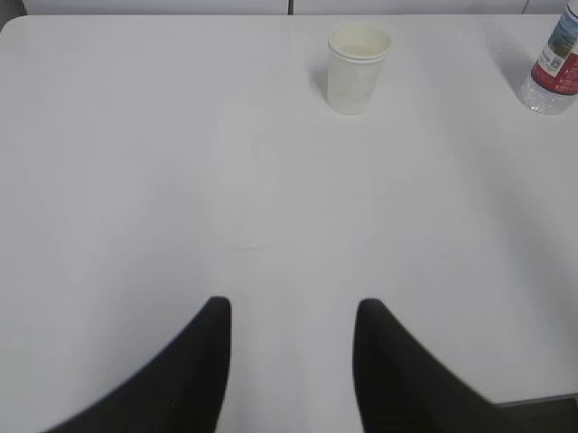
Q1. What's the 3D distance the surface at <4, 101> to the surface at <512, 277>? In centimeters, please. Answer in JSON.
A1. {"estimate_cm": 57.3}

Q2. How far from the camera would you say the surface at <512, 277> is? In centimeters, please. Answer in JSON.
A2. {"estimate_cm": 40.7}

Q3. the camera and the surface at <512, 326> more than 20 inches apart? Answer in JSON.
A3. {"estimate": false}

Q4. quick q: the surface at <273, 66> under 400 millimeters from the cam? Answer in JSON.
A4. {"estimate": false}

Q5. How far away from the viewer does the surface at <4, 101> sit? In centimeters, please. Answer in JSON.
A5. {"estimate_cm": 51.8}

